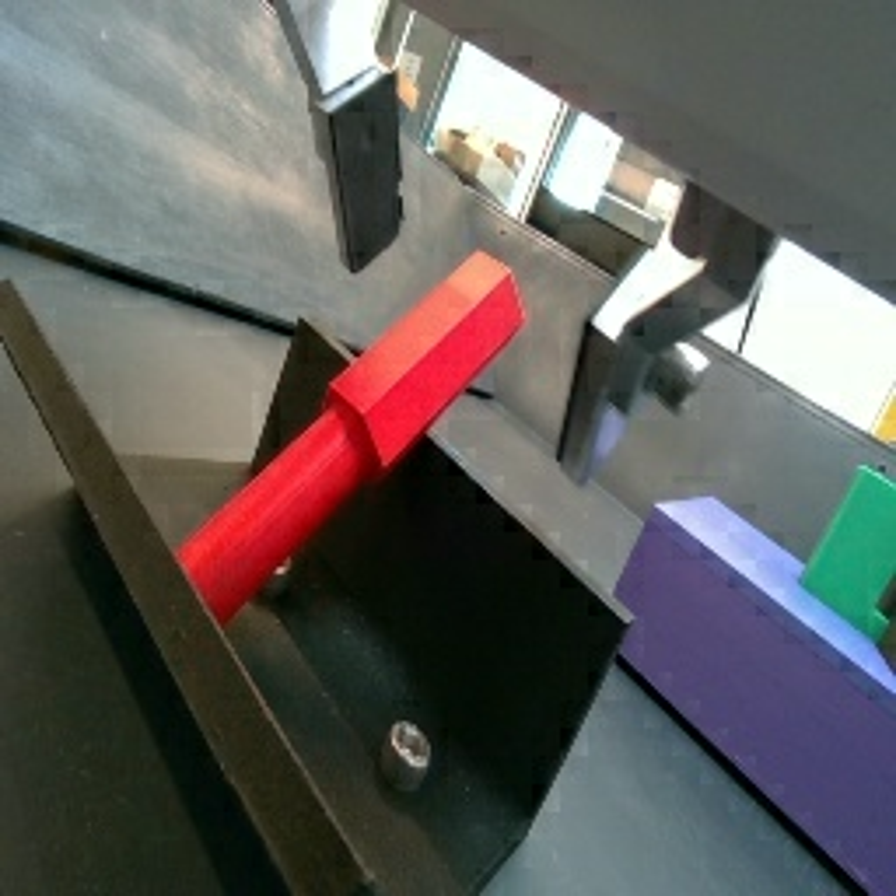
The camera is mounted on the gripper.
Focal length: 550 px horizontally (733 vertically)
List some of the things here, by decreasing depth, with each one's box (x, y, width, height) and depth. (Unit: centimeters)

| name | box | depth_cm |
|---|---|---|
| green block | [802, 466, 94, 174] | 27.2 |
| purple block | [616, 497, 280, 399] | 21.3 |
| black metal bracket | [0, 284, 630, 612] | 14.3 |
| red plastic peg | [178, 252, 347, 371] | 12.3 |
| silver metal bolt | [382, 721, 48, 70] | 10.9 |

